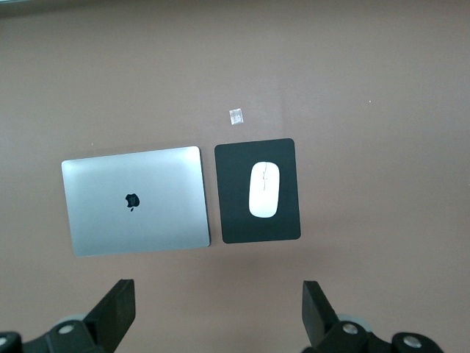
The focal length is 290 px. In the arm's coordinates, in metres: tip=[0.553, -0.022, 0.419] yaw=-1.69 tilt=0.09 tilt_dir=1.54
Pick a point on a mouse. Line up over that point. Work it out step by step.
Mouse: pixel (264, 190)
Going straight down, the gripper lands at: (251, 190)
Error right in the image ≈ 0.026 m
Error up in the image ≈ 0.000 m
Image right, in the arm's axes = (cos(yaw), sin(yaw)) = (cos(-1.69), sin(-1.69)) = (-0.119, -0.993)
Image up, in the arm's axes = (-sin(yaw), cos(yaw)) = (0.993, -0.119)
Move = error right * image right + error up * image up = 0.026 * (-0.119, -0.993) + 0.000 * (0.993, -0.119) = (-0.003, -0.026) m
Target = tip + move = (0.553, -0.022) + (-0.003, -0.026) = (0.550, -0.048) m
Distance to move = sqrt((-0.003)^2 + (-0.026)^2) = 0.026 m
Lined up before the move (within 0.02 m)? 0.026 >= 0.02, so no
